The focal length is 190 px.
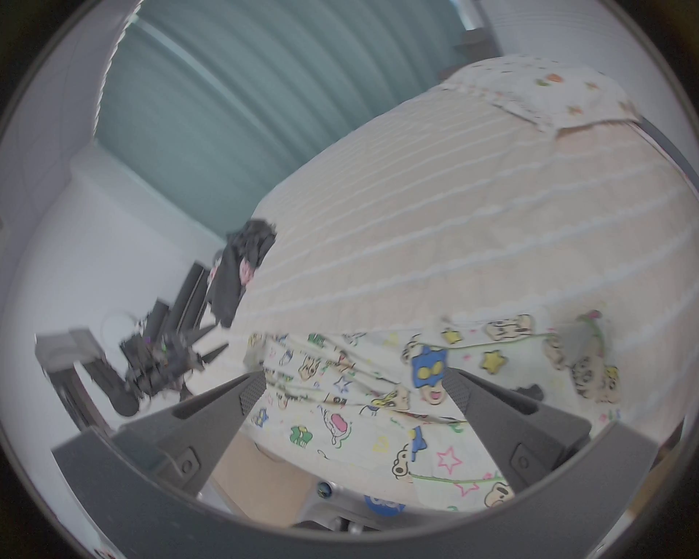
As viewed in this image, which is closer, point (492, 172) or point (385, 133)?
point (492, 172)

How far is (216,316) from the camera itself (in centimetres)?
59.1

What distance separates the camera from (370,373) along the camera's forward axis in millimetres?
218

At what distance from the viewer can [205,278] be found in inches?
81.88

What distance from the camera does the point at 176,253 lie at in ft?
6.03

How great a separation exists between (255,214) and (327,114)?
0.94 m

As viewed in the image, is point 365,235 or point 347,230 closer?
point 365,235

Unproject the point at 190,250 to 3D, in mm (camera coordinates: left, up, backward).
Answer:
(2063, 383, -1984)

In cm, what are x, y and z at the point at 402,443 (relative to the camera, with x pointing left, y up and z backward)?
(-5.7, -17.2, -15.7)

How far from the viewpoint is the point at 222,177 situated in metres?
1.55

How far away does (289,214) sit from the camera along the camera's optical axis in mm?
763

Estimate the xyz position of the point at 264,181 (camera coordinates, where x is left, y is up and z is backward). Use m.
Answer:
(0.817, 0.960, -1.609)

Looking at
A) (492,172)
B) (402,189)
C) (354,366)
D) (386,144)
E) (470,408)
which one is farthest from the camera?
(386,144)

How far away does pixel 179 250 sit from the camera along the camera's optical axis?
1.88 m

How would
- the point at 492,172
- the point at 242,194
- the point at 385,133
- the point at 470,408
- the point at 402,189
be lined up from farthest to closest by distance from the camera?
the point at 242,194, the point at 385,133, the point at 402,189, the point at 492,172, the point at 470,408

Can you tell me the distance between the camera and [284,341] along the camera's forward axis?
1.152 ft

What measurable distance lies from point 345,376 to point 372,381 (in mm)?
38

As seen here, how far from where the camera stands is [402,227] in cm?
33.2

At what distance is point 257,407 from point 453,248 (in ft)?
1.50

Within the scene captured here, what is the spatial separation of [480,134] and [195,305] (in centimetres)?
279.2

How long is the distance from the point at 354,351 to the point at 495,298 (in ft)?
0.63

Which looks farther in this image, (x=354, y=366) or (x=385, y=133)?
(x=385, y=133)

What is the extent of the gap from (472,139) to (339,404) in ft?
1.94
